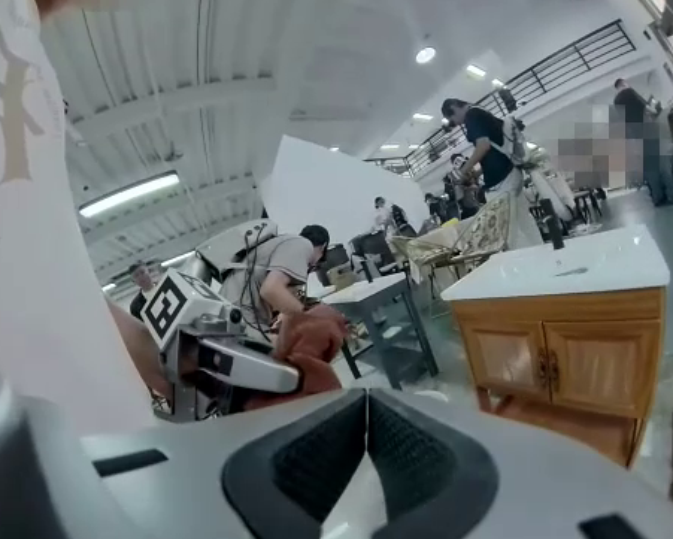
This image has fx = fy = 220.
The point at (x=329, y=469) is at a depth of 0.068 meters.
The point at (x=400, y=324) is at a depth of 1.464 meters.
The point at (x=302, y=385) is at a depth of 0.188 meters.
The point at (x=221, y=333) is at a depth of 0.224 meters.
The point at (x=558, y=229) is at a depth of 0.524 meters.
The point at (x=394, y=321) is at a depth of 1.562 meters.
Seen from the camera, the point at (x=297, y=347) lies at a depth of 0.205 meters.
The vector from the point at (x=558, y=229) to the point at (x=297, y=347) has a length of 0.841 meters.
